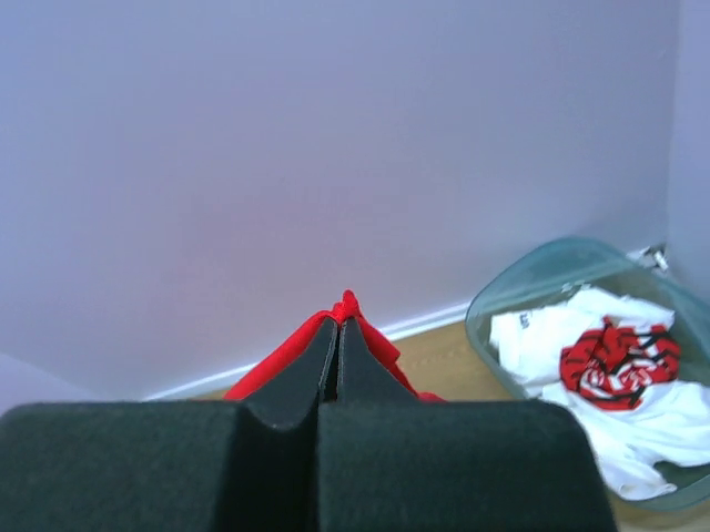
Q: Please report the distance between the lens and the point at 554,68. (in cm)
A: 47.5 cm
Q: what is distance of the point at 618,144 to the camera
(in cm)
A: 55.1 cm
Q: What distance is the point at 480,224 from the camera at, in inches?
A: 25.6 in
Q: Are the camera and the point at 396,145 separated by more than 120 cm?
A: No
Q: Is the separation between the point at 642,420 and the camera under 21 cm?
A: No
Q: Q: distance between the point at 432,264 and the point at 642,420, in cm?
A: 35.0 cm
